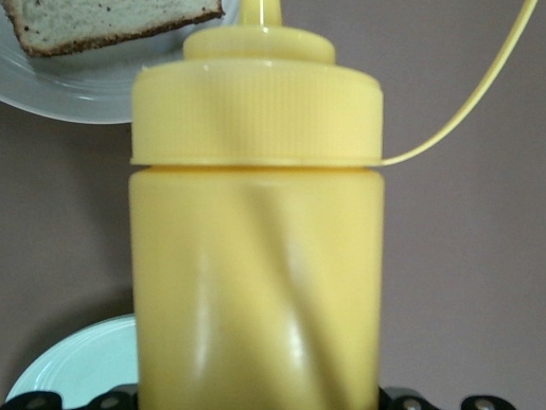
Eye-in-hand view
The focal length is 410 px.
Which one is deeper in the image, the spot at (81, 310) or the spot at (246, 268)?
The spot at (81, 310)
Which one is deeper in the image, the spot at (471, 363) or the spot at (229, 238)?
The spot at (471, 363)
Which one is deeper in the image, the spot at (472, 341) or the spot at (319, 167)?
The spot at (472, 341)
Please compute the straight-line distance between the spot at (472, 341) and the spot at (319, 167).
37.5cm
